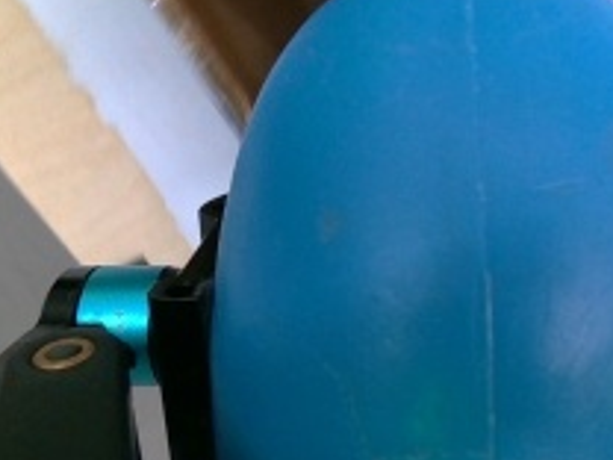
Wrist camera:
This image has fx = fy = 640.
Prompt: which is deeper the blue bottle at (473, 266) or point (57, 145)
Response: Point (57, 145).

Prompt: What distance is point (355, 302) from the camera at? Round it.
Response: Approx. 7cm.

Prompt: Guess how far point (207, 116) is from the lens. Round it.
Response: Approx. 35cm.

Prompt: What distance separates point (263, 7) from the camera? Round it.
Response: Approx. 25cm.

Prompt: How far away does point (275, 145) sit from the point where this was shot? Round it.
Response: Approx. 8cm.

